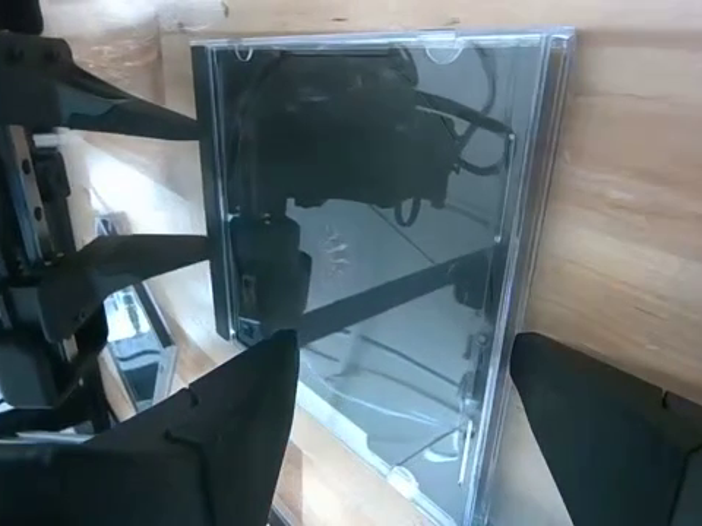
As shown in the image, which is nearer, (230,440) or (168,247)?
(230,440)

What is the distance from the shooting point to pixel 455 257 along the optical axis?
0.120 meters

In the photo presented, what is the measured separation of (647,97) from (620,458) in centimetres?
5.9

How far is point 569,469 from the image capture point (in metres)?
0.084

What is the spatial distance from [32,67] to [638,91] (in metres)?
0.196

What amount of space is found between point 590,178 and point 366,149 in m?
0.063

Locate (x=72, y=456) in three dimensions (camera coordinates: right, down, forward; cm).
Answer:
(-2.2, 1.5, 3.7)

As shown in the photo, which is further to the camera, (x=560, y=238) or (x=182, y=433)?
(x=560, y=238)

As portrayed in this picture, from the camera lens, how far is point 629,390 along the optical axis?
0.238 feet

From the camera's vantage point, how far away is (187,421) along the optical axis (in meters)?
0.065

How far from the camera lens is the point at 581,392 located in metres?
0.079

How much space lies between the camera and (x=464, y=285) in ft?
0.394

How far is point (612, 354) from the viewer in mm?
93

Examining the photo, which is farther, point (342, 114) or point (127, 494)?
point (342, 114)

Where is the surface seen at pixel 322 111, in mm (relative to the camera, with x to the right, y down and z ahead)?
(-8, -46, 144)

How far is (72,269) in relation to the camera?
0.683 ft

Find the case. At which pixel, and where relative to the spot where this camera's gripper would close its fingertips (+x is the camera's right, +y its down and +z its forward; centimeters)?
(379, 219), offset (-0.6, -3.2, 2.9)

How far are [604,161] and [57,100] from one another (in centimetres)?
19.0
